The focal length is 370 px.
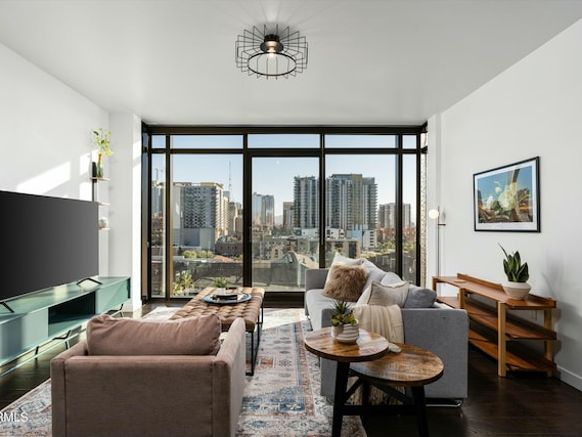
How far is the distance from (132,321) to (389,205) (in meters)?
4.80

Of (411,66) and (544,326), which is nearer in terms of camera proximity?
(544,326)

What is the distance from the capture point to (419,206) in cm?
596

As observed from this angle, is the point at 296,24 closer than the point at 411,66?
Yes

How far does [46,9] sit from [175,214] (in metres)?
3.55

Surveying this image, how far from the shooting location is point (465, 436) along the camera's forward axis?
86.4 inches

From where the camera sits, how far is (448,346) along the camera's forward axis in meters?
2.50

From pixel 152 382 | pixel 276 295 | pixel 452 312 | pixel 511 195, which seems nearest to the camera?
pixel 152 382

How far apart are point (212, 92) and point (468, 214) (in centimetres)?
342

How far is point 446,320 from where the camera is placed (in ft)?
8.23

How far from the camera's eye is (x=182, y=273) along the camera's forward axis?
19.3ft

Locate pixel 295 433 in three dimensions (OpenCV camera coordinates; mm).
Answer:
(23, 1266, 2193)

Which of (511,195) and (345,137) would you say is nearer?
(511,195)

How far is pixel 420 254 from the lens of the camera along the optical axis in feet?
19.5

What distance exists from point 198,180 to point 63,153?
2096 millimetres

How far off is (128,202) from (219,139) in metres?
1.71

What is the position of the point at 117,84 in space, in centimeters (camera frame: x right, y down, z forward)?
(-194, -149, 410)

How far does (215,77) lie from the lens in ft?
12.8

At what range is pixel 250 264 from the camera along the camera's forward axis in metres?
5.87

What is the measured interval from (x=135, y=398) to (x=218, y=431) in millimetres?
432

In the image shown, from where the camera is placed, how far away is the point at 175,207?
5899 mm

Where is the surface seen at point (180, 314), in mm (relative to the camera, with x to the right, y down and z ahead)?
(-951, 826, 3173)

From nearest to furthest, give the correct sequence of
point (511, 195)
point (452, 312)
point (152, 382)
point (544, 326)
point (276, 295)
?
1. point (152, 382)
2. point (452, 312)
3. point (544, 326)
4. point (511, 195)
5. point (276, 295)
